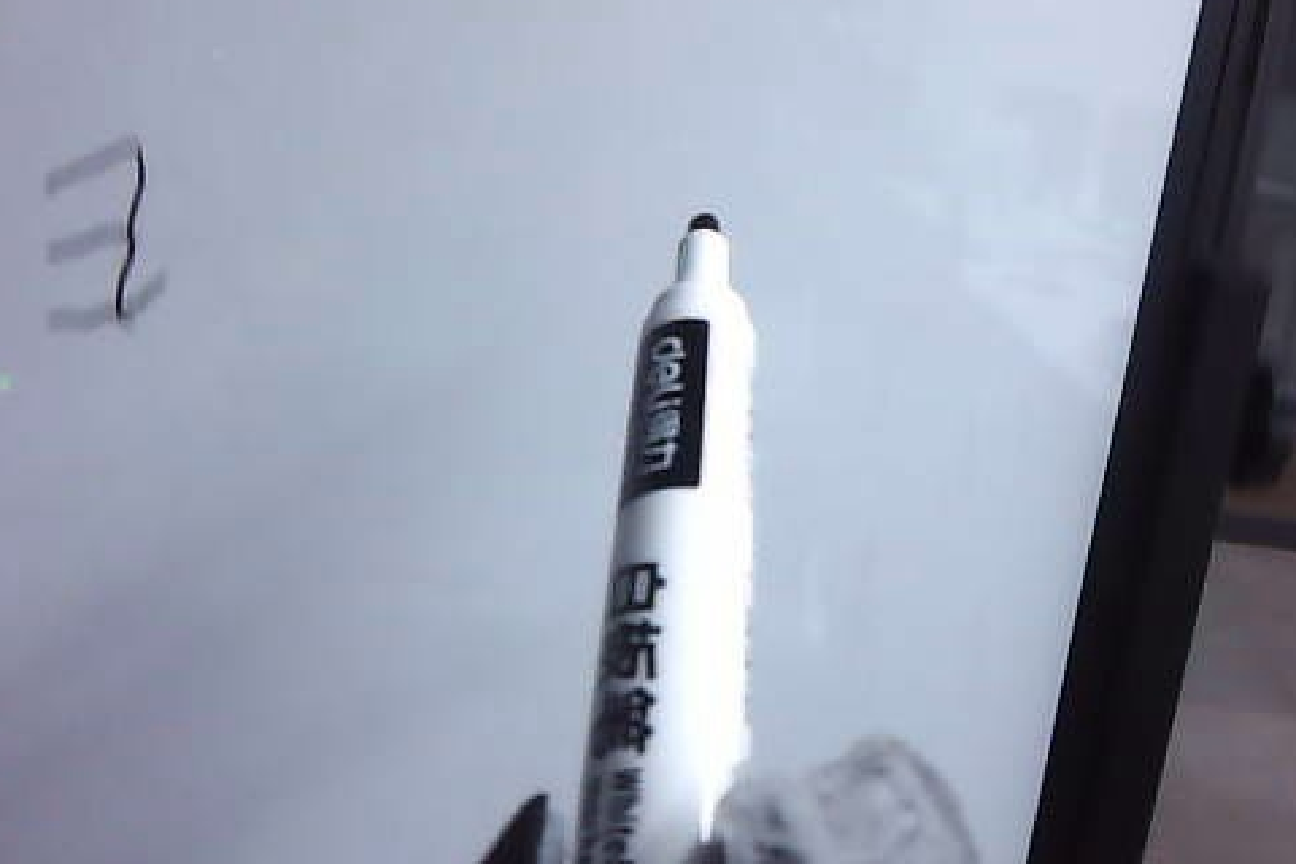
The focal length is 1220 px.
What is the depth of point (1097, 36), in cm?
39.0
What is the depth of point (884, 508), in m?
0.428
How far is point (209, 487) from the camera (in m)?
0.429
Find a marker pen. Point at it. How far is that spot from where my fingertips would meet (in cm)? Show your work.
Where the fingertips would meet: pixel (653, 819), depth: about 9.6 cm
Marker pen: pixel (665, 743), depth: about 10.2 cm
Ahead = object depth - fingertip depth = 10.2 - 9.6 = 0.6 cm
Right of the fingertips: about 0.0 cm
Down from the fingertips: about -0.4 cm
Distance = sqrt(ahead^2 + right^2 + down^2) = sqrt(0.6^2 + 0.0^2 + (-0.4)^2) = 0.7 cm
